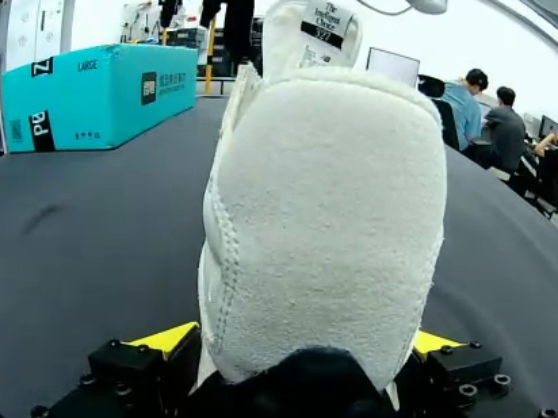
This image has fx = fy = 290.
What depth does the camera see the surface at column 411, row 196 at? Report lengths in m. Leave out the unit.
0.057
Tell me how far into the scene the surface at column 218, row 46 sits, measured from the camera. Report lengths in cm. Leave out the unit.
235.5
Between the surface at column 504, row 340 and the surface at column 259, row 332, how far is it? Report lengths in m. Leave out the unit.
0.169
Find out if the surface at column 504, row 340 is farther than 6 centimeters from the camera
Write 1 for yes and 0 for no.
1
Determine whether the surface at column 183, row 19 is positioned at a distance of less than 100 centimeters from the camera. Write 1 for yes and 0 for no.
0
